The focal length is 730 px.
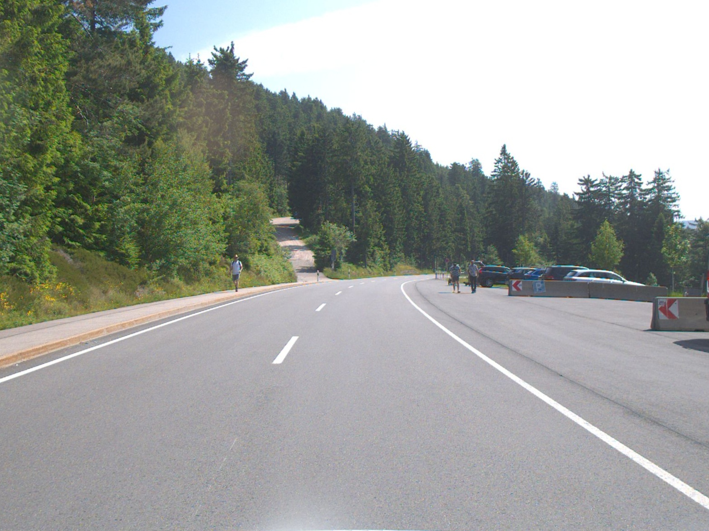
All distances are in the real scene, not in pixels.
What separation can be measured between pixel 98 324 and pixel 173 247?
57.4 feet

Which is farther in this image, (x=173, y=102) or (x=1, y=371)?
(x=173, y=102)

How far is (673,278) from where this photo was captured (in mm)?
43548

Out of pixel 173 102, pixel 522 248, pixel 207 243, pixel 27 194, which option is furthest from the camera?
pixel 522 248

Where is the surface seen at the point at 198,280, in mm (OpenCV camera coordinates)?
(-8201, 745, 38197)

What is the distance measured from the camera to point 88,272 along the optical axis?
26243 mm

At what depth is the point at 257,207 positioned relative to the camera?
175 ft

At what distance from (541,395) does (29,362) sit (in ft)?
24.4

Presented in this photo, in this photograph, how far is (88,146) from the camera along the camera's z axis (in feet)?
112

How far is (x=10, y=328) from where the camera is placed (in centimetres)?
1602

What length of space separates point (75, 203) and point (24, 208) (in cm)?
713

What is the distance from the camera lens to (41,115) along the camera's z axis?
73.4 ft

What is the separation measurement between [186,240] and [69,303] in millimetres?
10608

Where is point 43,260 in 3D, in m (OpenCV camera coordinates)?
(-9.63, -0.14, 22.40)

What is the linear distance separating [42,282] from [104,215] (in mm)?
8465

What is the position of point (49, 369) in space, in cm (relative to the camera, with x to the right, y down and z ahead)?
(-434, 142, 1030)

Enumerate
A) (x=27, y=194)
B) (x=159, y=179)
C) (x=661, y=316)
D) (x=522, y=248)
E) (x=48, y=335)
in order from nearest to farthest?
1. (x=48, y=335)
2. (x=661, y=316)
3. (x=27, y=194)
4. (x=159, y=179)
5. (x=522, y=248)

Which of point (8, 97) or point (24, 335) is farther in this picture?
point (8, 97)

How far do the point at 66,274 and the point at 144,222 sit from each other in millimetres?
9332

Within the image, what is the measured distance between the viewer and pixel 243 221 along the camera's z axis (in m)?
53.4

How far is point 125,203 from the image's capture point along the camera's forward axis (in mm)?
30921

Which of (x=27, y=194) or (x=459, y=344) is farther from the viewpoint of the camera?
(x=27, y=194)

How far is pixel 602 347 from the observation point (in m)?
14.5
